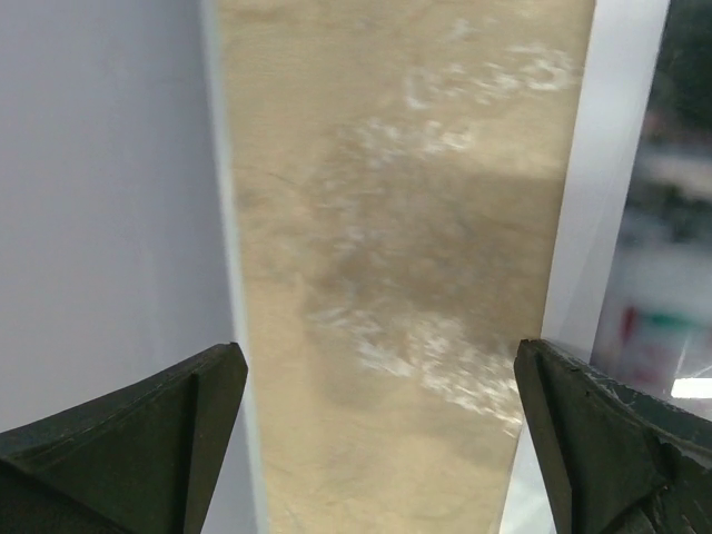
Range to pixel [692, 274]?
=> About 118 millimetres.
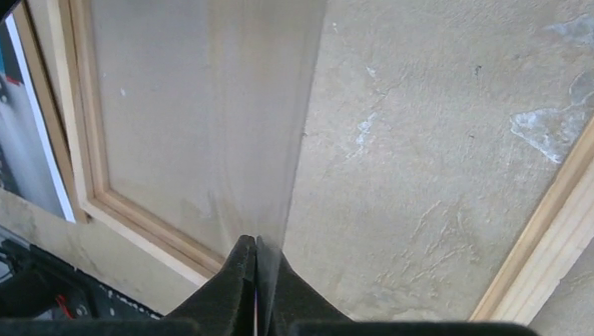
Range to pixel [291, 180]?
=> About 268 millimetres.
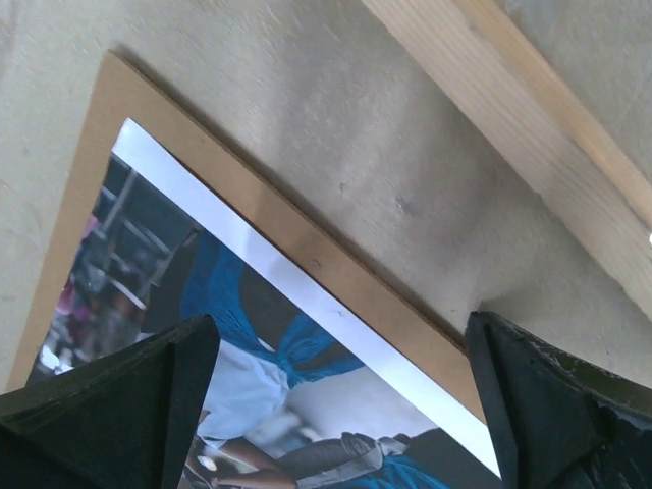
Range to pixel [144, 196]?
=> About 179 millimetres.
